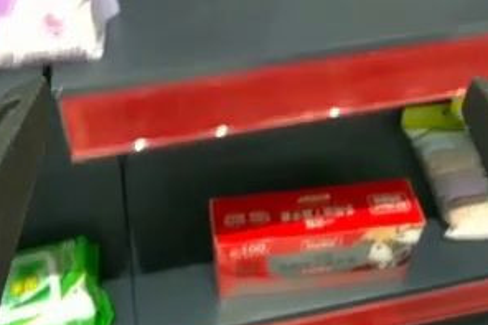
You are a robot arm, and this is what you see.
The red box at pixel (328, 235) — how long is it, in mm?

235mm

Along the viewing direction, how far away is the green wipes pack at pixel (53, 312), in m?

0.616m

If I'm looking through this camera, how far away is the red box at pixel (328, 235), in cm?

59.7cm

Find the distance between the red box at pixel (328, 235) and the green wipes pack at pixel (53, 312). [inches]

12.8in

